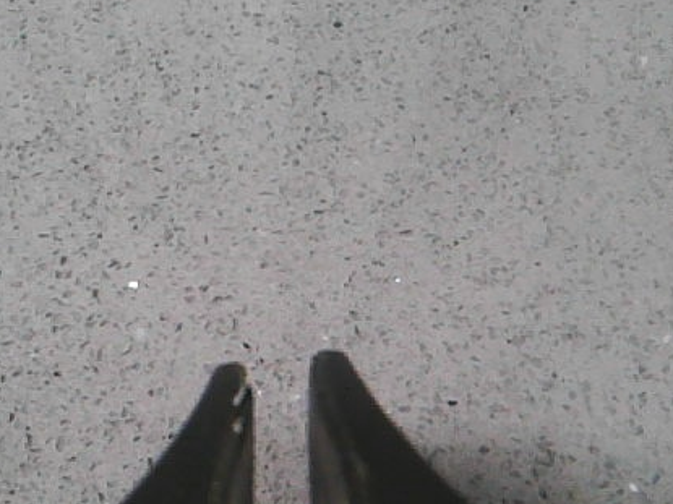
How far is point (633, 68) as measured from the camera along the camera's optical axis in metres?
0.299

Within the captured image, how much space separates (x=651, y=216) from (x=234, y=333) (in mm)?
141

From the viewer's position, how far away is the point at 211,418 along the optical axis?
3.73 inches

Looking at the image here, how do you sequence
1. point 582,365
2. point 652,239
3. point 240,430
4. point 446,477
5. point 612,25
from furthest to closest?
point 612,25
point 652,239
point 582,365
point 446,477
point 240,430

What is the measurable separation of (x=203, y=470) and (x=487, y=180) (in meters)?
0.199

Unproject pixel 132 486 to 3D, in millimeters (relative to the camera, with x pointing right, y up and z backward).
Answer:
(-51, -59, -202)

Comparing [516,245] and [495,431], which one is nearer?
[495,431]

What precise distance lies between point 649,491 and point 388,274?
0.295 ft

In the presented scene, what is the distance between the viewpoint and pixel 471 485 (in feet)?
0.722

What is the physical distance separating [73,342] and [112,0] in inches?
5.22

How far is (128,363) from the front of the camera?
0.727 feet

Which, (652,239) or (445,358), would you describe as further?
(652,239)

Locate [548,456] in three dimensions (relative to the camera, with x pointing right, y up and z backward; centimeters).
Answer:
(5.7, -5.5, -22.7)

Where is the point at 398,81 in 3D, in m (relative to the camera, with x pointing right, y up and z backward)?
(0.022, 0.060, -0.282)

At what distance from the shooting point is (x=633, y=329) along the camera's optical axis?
248 millimetres

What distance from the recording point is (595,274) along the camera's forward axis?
0.255 meters

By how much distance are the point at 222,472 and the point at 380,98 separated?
208 mm

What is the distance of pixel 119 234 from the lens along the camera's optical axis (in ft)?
0.786

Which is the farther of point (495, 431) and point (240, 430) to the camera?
point (495, 431)

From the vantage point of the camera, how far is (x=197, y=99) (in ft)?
0.876

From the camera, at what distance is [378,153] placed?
26.6cm

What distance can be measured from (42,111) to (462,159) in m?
0.141

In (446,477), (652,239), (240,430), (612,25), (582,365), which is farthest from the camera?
(612,25)
